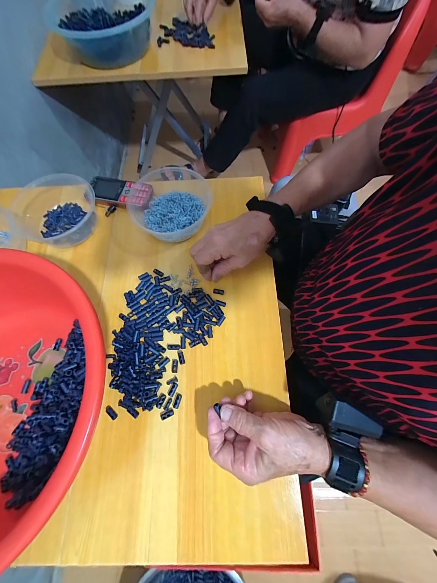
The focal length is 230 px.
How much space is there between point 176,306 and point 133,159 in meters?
1.173

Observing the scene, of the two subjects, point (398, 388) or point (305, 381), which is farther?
point (305, 381)

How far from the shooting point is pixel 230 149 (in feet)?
2.972

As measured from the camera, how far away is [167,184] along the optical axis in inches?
18.71

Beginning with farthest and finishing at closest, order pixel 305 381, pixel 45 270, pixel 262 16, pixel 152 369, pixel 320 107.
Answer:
1. pixel 320 107
2. pixel 262 16
3. pixel 305 381
4. pixel 152 369
5. pixel 45 270

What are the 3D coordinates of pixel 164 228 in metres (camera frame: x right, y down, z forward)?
(-0.101, -0.118, 0.427)

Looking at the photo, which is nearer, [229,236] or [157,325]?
[229,236]

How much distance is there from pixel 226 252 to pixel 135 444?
0.299 meters

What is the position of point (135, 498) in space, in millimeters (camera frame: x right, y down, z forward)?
(-106, 265, 291)

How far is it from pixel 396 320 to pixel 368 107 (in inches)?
41.04

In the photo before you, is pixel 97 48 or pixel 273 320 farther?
pixel 97 48

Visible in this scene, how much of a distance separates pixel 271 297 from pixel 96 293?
0.990ft

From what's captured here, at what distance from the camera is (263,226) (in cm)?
33.4

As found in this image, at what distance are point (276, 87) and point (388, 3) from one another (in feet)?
1.033

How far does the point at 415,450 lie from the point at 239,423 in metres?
0.205

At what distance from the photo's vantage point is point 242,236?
1.084 feet

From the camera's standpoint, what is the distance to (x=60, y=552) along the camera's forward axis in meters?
0.275

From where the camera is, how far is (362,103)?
2.773 ft

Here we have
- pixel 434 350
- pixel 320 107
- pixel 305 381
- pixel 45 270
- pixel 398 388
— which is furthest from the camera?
pixel 320 107

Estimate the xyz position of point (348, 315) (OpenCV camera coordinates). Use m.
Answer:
(0.163, 0.030, 0.285)

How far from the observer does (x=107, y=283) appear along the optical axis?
1.321 feet

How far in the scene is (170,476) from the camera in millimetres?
299

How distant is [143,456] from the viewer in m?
0.310
